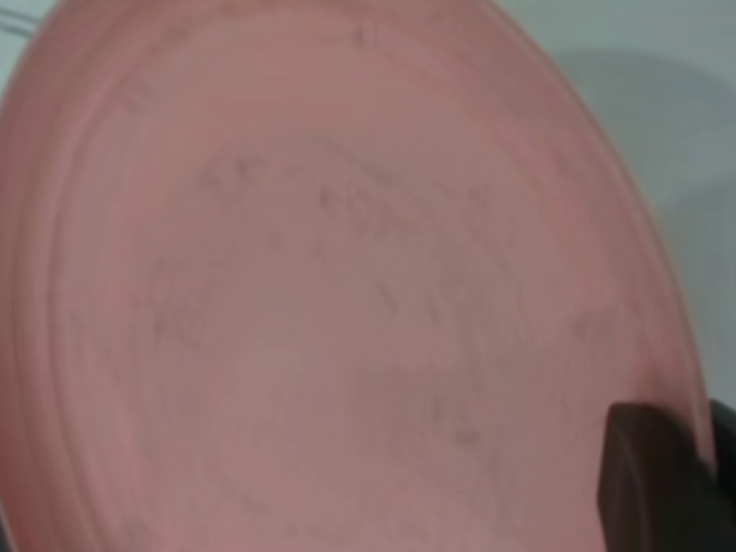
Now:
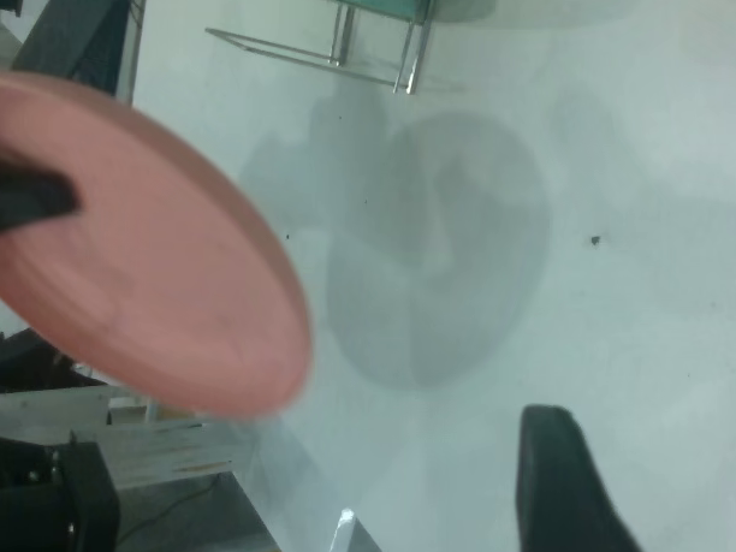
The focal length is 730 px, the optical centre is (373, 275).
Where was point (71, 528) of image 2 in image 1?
out of view
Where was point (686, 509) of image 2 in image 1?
out of view
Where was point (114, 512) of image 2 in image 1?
out of view
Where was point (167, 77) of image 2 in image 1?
out of view
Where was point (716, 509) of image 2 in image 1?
out of view
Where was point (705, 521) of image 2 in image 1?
out of view
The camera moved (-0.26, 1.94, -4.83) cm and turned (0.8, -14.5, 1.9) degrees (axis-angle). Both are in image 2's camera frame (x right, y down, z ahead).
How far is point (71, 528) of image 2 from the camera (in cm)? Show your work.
In image 1: out of view, so can't triangulate
Depth ≈ 58.0 cm
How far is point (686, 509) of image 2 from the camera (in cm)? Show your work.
In image 1: out of view, so can't triangulate
Depth ≈ 29.0 cm
